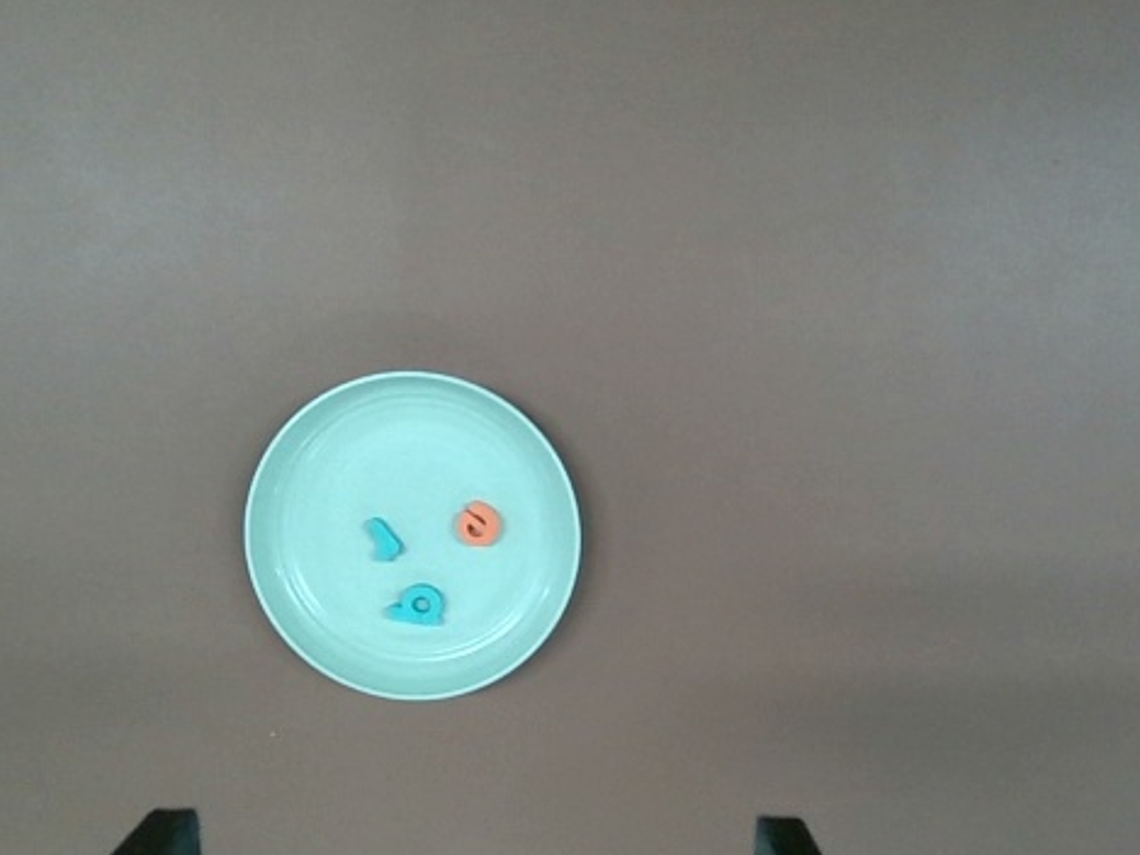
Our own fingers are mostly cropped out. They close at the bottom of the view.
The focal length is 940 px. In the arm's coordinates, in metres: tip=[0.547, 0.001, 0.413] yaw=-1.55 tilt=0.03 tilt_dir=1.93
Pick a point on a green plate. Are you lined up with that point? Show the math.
Green plate: pixel (312, 479)
Going straight down, the gripper lands at: (544, 508)
Offset right in the picture ≈ -0.141 m
Offset up in the picture ≈ 0.018 m
Picture right, in the arm's axes = (cos(yaw), sin(yaw)) = (cos(-1.55), sin(-1.55)) = (0.021, -1.000)
Picture up, in the arm's axes = (-sin(yaw), cos(yaw)) = (1.000, 0.021)
Move = offset right × picture right + offset up × picture up = -0.141 × (0.021, -1.000) + 0.018 × (1.000, 0.021) = (0.015, 0.141) m
Target = tip + move = (0.547, 0.001) + (0.015, 0.141) = (0.562, 0.142) m
Length of the move = √(0.015² + 0.141²) = 0.142 m
Lined up (within 0.02 m)? 0.142 ≥ 0.02, so no
